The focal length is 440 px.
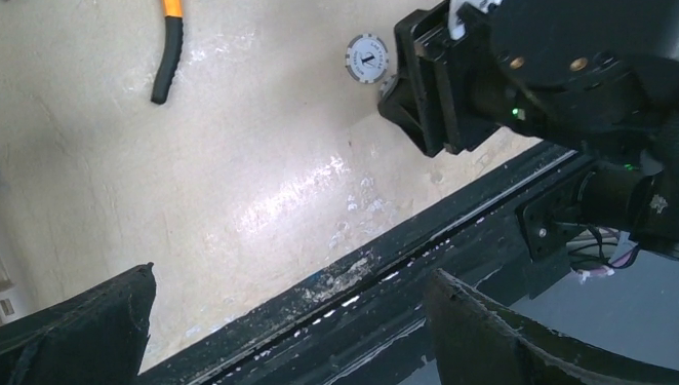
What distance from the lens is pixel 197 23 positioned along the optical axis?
1.029 feet

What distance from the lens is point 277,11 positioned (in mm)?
337

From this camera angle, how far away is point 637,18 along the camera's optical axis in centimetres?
14.5

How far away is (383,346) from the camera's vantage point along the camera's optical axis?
427mm

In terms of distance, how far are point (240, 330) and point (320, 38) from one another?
0.250 metres

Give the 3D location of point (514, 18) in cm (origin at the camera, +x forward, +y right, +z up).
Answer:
(17.4, 6.7, 6.6)

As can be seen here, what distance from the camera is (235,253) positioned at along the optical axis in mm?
355

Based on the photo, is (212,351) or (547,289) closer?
(212,351)

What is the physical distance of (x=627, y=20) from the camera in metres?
0.147

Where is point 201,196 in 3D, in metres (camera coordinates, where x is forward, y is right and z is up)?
(0.335, -0.107, -0.003)

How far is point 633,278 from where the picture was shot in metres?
0.578

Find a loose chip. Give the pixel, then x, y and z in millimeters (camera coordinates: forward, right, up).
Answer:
[367, 59], at (374, 23, 112)

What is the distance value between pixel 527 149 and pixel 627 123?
0.979 ft

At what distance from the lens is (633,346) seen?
604 mm

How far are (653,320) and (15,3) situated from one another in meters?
0.776

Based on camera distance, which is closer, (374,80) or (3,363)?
(3,363)

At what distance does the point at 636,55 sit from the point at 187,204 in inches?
11.27

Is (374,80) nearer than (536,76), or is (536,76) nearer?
(536,76)
